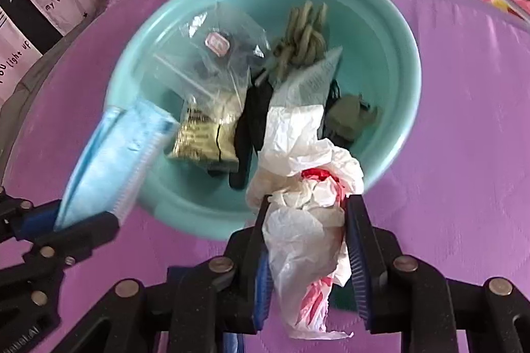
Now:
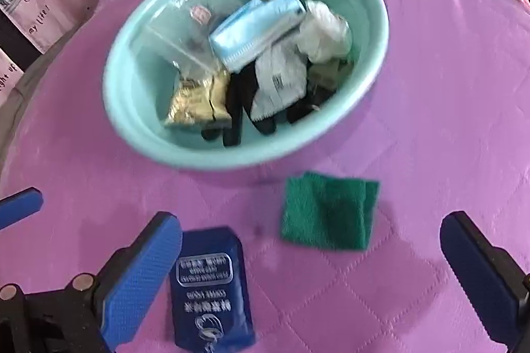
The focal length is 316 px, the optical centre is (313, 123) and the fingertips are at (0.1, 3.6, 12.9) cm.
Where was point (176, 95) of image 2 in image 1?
[182, 127]
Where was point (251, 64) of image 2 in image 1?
[264, 101]
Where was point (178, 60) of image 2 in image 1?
[186, 90]
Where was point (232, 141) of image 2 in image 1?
[239, 184]
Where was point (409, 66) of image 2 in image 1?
[435, 111]
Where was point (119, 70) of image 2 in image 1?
[121, 96]
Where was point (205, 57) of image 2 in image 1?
[216, 88]
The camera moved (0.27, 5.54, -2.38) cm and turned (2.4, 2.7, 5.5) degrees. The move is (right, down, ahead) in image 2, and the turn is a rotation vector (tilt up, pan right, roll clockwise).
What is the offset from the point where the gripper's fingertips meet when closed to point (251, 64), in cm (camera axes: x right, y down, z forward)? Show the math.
In image 1: (264, 101)
Lens distortion: small
Without the rotation = (264, 101) rotated by (-2.4, -2.7, -5.5) degrees = (247, 120)
Disparity in y = 120 - 64 = 56 px
Pixels from centre = 120 - 123 = -3 px
Depth = (focal length × move down - pixels from centre × move ahead) / disparity = (316 × 5.54 - (-3) × (-2.38)) / 56 = (1750.64 - 7.14) / 56 = 1743.5 / 56 = 31.1 cm
Right of the camera ≈ -6.3 cm
Down from the camera ≈ -6.0 cm
Offset = (right, down, depth) - fingertips = (-6.3, -6.0, 31.1) - (0.1, 3.6, 12.9) = (-6.4, -9.6, 18.2) cm
If I closed now, would that point be between the fingertips? no
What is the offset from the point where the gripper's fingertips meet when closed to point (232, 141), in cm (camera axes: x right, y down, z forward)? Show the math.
In image 1: (239, 184)
Lens distortion: small
Without the rotation = (239, 184) rotated by (-2.4, -2.7, -5.5) degrees = (229, 206)
Disparity in y = 206 - 141 = 65 px
Pixels from centre = 206 - 123 = 83 px
Depth = (focal length × move down - pixels from centre × move ahead) / disparity = (316 × 5.54 - 83 × (-2.38)) / 65 = (1750.64 - (-197.54)) / 65 = 1948.18 / 65 = 30.0 cm
Right of the camera = (x - centre x) × depth / focal length = (232 - 313) × 30.0 / 316 = -7.7 cm
Down from the camera = (y - centre y) × depth / focal length = (141 - 123) × 30.0 / 316 = 1.7 cm
Offset = (right, down, depth) - fingertips = (-7.7, 1.7, 30.0) - (0.1, 3.6, 12.9) = (-7.8, -1.9, 17.1) cm
If I closed now, would that point be between the fingertips? no
